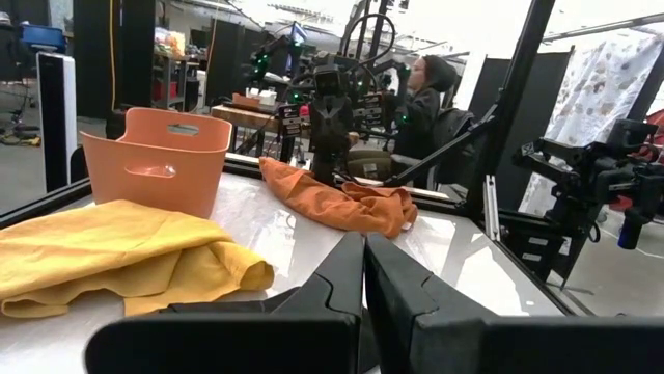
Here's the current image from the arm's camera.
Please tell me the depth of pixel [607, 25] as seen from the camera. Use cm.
315.1 cm
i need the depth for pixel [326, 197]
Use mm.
630 mm
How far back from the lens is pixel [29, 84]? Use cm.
374.0 cm
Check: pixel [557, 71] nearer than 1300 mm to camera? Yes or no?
No
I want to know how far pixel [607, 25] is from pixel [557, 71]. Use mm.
868 mm
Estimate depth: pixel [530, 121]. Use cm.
308.2 cm
